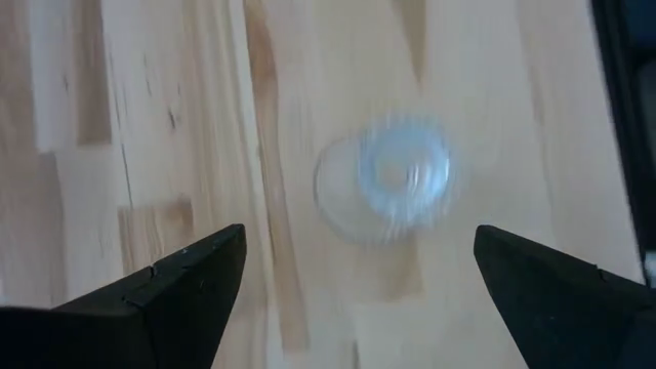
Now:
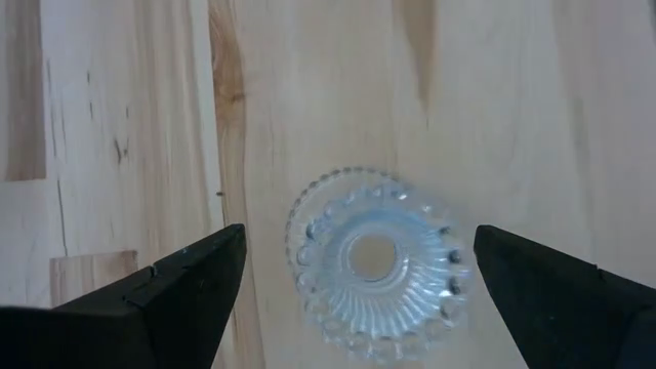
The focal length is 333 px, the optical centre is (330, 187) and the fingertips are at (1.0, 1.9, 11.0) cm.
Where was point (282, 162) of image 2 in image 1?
[308, 128]
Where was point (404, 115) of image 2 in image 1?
[403, 86]
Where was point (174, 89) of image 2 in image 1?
[218, 69]
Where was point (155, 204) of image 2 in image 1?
[205, 163]
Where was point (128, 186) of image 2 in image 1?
[182, 147]
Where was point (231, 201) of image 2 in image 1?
[268, 162]
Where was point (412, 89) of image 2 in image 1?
[409, 66]
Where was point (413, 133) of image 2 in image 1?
[410, 101]
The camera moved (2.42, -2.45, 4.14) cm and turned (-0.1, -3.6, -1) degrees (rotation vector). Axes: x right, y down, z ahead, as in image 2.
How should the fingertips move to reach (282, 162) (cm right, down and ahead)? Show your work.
In image 1: (308, 128)
Lens distortion: small
Without the rotation = (308, 128) rotated by (0.1, 3.6, 1) degrees = (330, 127)
Parallax in x = 330 − 282 = 48 px
Pixels from centre = 330 − 330 = 0 px
Depth = (focal length × move right − pixels from centre × move ahead) / parallax = (333 × 2.42 − 0 × 4.14) / 48 = (805.86 − 0) / 48 = 805.86 / 48 = 16.8 cm
Right of the camera = (x − centre x) × depth / focal length = (282 − 330) × 16.8 / 333 = -2.4 cm
Down from the camera = (y − centre y) × depth / focal length = (162 − 187) × 16.8 / 333 = -1.3 cm
From the fingertips = (right, down, depth) − fingertips = (-2.4, -1.3, 16.8) − (1.0, 1.9, 11.0) = (-3.4, -3.2, 5.8) cm
Between the fingers? no
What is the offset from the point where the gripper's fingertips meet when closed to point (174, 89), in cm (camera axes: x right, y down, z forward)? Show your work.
In image 1: (218, 69)
Lens distortion: small
Without the rotation = (218, 69) rotated by (0.1, 3.6, 1) degrees = (243, 69)
Parallax in x = 243 − 174 = 69 px
Pixels from centre = 243 − 330 = -87 px
Depth = (focal length × move right − pixels from centre × move ahead) / parallax = (333 × 2.42 − (-87) × 4.14) / 69 = (805.86 − (-360.18)) / 69 = 1166.04 / 69 = 16.9 cm
Right of the camera = (x − centre x) × depth / focal length = (174 − 330) × 16.9 / 333 = -7.9 cm
Down from the camera = (y − centre y) × depth / focal length = (89 − 187) × 16.9 / 333 = -5.0 cm
From the fingertips = (right, down, depth) − fingertips = (-7.9, -5.0, 16.9) − (1.0, 1.9, 11.0) = (-8.9, -6.9, 5.9) cm
Between the fingers? no
